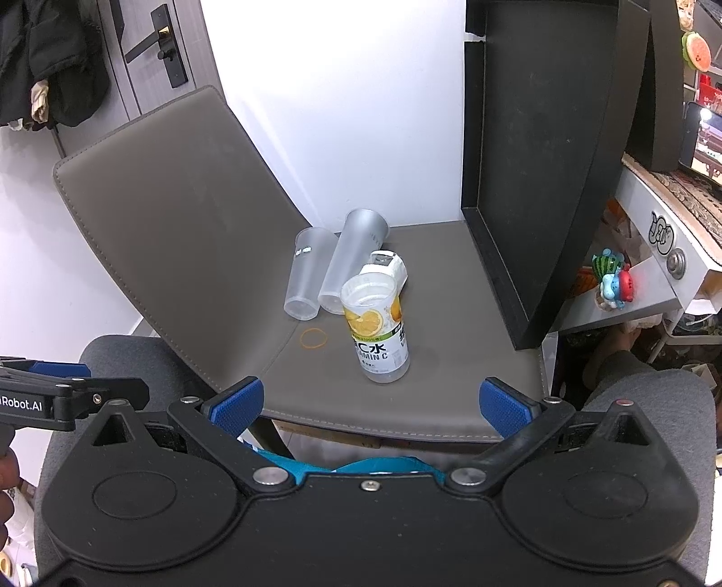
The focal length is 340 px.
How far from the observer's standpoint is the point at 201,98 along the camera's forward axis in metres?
0.452

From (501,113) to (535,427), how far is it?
1.651 ft

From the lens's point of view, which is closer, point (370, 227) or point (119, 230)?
point (119, 230)

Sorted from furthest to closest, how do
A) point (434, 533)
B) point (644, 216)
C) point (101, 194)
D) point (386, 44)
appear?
point (386, 44) → point (101, 194) → point (644, 216) → point (434, 533)

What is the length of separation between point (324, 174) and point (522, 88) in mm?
436

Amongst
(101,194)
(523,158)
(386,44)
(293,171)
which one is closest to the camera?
(101,194)

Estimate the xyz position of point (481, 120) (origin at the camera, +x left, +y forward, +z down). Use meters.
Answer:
(-0.194, 0.502, -0.318)

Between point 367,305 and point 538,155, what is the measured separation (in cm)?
28.1

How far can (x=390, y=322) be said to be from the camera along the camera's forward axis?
0.356m

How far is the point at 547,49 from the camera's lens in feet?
0.823

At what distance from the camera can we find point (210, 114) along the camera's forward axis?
0.470 metres

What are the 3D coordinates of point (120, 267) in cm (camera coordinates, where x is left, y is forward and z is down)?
(30.1, 32.0, -4.2)

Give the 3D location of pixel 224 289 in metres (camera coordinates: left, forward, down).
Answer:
(0.218, 0.468, -0.021)

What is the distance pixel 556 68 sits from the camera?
24.9 cm

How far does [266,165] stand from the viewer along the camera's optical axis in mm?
599

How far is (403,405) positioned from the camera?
15.35 inches

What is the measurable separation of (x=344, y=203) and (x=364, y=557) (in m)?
0.715

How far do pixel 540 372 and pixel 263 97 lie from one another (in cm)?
66.9

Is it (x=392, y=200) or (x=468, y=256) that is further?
(x=392, y=200)

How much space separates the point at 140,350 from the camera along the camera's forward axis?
1.227 feet

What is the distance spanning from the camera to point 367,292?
35.5 centimetres

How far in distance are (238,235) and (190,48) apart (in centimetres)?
44.1
